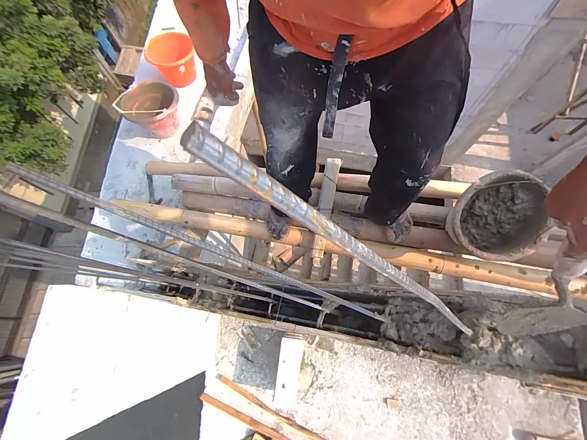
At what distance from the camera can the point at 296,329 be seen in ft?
2.166

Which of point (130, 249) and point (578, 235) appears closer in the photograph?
point (578, 235)

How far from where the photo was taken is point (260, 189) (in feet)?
3.731

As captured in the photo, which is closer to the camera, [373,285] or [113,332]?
[373,285]

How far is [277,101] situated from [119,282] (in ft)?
3.721

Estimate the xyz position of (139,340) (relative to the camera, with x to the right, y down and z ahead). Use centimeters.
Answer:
(-86.6, 67.7, 151.2)

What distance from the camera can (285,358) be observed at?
2416 millimetres

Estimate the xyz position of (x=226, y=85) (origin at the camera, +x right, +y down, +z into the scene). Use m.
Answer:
(-0.140, -0.283, 0.564)

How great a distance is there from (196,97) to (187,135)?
0.818 feet

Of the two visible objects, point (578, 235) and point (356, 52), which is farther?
point (356, 52)

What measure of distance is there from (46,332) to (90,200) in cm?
122.5

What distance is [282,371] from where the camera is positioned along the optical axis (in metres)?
2.392

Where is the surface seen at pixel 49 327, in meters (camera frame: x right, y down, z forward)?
(-0.976, 0.430, 1.075)

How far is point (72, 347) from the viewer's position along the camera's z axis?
3.746ft

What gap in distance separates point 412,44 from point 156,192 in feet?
4.146

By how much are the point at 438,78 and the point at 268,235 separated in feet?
2.563

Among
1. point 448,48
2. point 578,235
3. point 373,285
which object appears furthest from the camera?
point 373,285

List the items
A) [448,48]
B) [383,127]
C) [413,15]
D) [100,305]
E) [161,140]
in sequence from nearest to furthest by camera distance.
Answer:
[413,15], [448,48], [383,127], [100,305], [161,140]

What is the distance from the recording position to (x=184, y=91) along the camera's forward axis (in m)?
1.517

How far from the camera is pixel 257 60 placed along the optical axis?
512mm

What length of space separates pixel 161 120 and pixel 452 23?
4.330 ft

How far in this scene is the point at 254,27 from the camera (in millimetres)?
486

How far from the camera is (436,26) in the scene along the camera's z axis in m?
0.428
